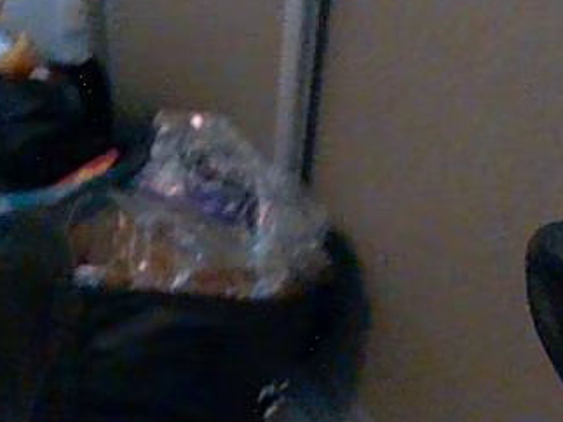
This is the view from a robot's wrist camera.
Which sits closer to the camera, the point at (509, 88) or the point at (410, 159), in this frame? The point at (509, 88)
Relative to the camera, is the point at (190, 243) farther off than the point at (291, 135)? Write 1 for yes and 0 for no. 0
depth from camera for the point at (239, 16)
Answer in inches. Roughly is fine. Approx. 36 inches
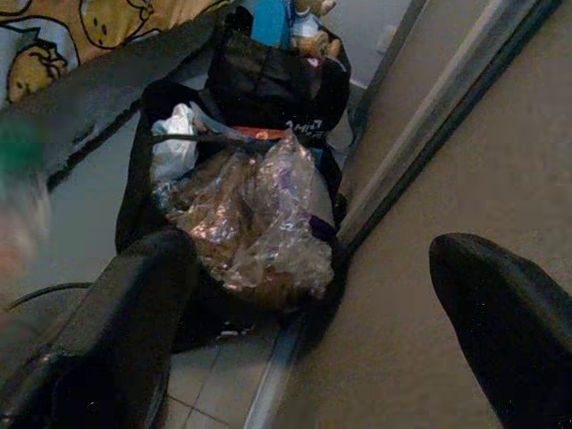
Which sits closer to the camera, the point at (492, 131) or the point at (185, 176), in this frame? The point at (492, 131)
Relative to the camera, is the point at (549, 238) farther off than the point at (324, 398)? Write 1 for yes and 0 for no. 0
depth from camera for the point at (322, 74)
Answer in inches. Roughly is fine. Approx. 34 inches
